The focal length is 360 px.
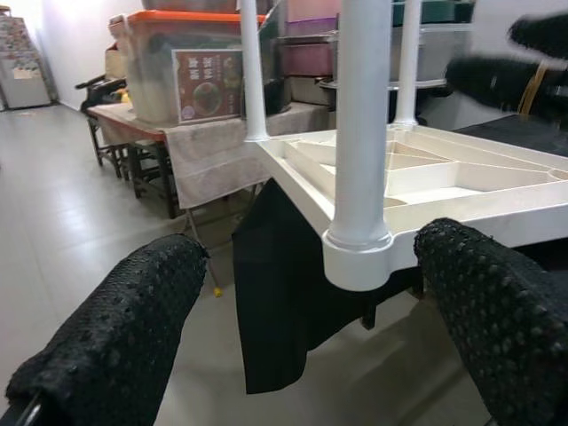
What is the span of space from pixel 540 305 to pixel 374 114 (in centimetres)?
21.8

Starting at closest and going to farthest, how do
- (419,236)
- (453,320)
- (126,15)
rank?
(453,320) < (419,236) < (126,15)

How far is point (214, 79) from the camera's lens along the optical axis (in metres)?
1.014

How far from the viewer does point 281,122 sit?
1.171 metres

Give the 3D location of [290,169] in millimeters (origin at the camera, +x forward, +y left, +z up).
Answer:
(554, -3, 62)

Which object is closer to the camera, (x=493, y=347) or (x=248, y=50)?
(x=493, y=347)

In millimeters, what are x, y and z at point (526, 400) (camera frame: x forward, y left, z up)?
(61, -39, -32)

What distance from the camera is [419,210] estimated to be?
31.3 centimetres

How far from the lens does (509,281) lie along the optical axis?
0.067 meters

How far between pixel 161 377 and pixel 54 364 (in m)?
0.024

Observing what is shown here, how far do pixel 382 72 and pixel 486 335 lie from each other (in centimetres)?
22.0

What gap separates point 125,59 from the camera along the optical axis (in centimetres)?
103.5

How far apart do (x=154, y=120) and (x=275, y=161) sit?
59.5 centimetres

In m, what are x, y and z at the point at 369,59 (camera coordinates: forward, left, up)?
(0.246, -0.055, 0.103)

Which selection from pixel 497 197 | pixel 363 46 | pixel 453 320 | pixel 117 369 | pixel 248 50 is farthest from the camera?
pixel 248 50

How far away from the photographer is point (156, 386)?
0.071 metres

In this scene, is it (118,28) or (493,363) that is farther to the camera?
(118,28)

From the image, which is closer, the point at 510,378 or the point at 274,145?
the point at 510,378

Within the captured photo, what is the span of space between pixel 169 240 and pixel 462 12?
1198mm

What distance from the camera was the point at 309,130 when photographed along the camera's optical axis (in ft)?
4.102

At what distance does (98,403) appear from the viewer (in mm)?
57

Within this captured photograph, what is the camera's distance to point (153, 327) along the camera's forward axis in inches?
2.77

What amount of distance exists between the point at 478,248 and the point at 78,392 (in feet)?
0.262
